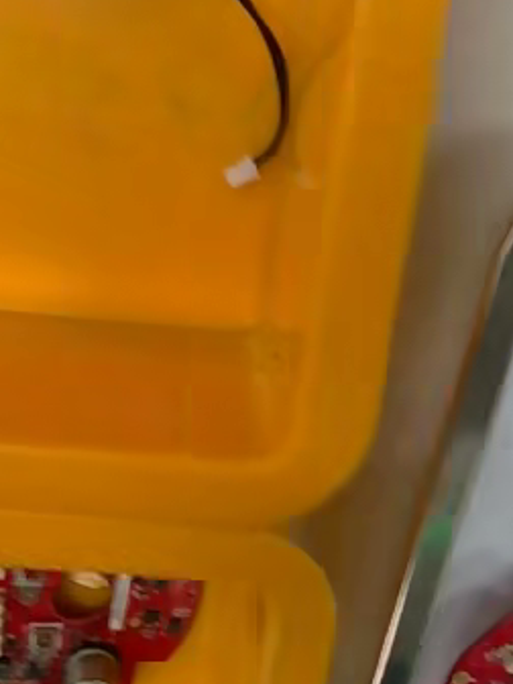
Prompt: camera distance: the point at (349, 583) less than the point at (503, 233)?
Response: No.

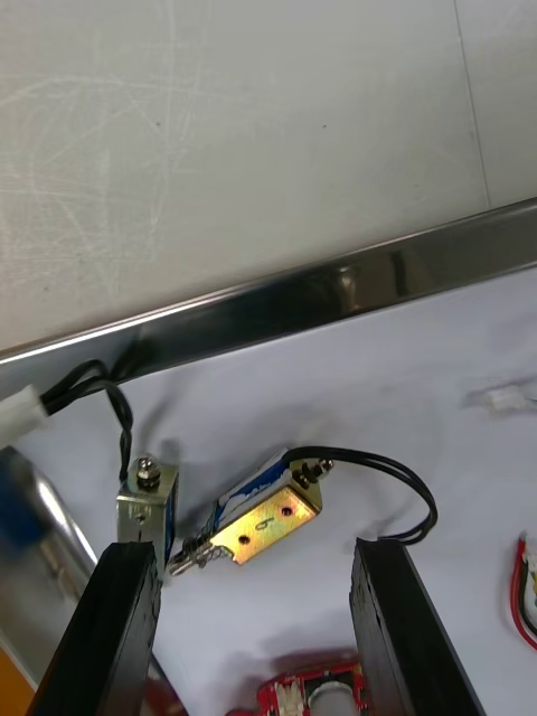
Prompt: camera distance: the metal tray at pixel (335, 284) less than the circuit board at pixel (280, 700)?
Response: Yes.

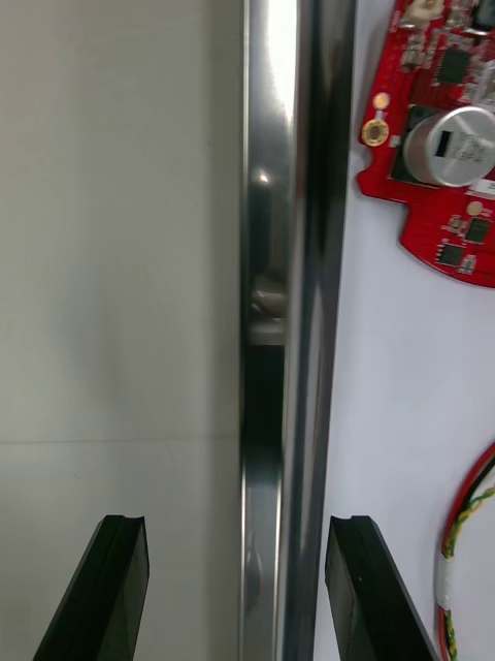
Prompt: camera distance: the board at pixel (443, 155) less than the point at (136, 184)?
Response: Yes.

